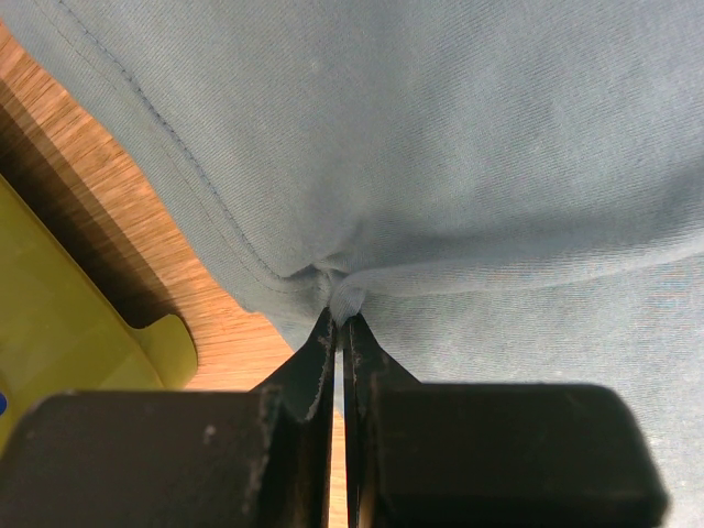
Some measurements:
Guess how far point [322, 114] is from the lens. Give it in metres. The depth is 0.108 m.
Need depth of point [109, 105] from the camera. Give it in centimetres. About 12.6 cm from the camera.
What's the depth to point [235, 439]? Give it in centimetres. It's 3.2 cm away.
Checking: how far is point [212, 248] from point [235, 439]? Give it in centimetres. Roughly 12.4 cm in a straight line.
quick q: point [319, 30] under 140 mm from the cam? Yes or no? yes
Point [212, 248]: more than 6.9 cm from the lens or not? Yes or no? yes
